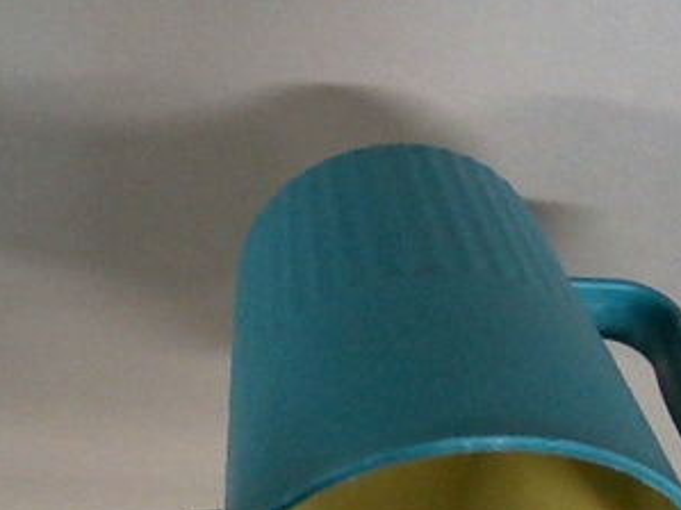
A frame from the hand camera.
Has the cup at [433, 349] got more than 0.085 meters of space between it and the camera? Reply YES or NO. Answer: YES
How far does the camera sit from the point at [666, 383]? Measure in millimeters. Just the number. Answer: 215
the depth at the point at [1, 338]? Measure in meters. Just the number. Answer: 0.300
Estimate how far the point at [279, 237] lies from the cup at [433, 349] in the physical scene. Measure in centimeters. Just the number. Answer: 6.4
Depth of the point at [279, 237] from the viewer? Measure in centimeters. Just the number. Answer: 19.6
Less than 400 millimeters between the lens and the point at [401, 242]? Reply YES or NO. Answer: YES
